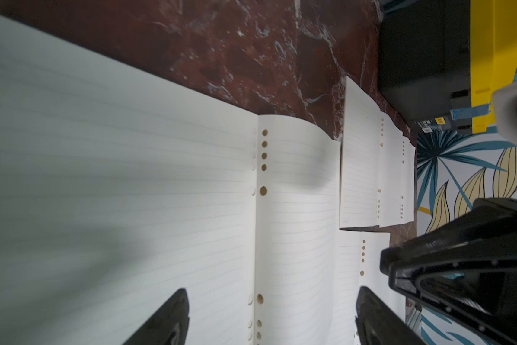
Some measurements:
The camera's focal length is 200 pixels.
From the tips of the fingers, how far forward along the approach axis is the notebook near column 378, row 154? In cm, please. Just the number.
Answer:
31.1
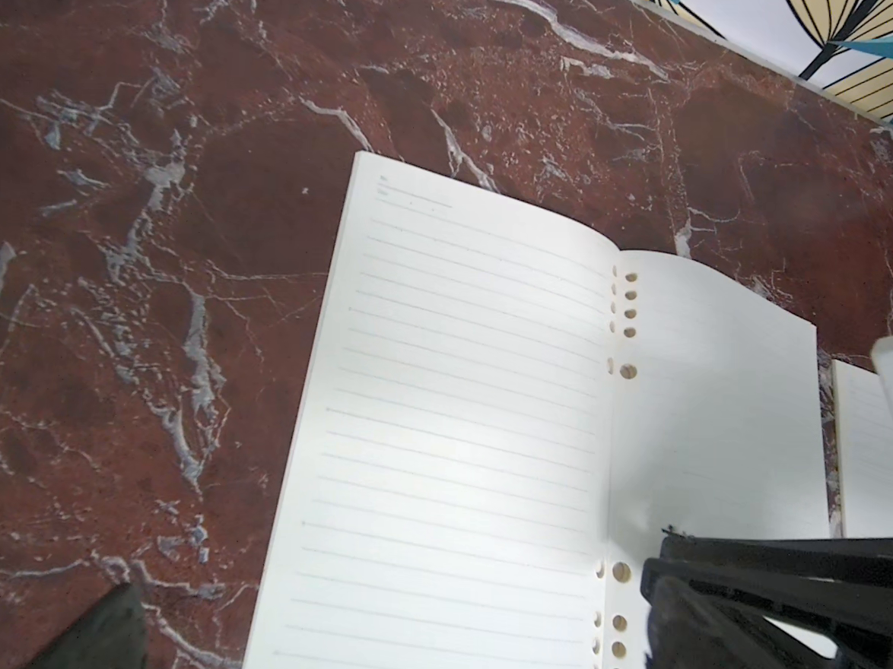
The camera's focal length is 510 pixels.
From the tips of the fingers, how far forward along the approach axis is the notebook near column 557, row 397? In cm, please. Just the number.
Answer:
13.6
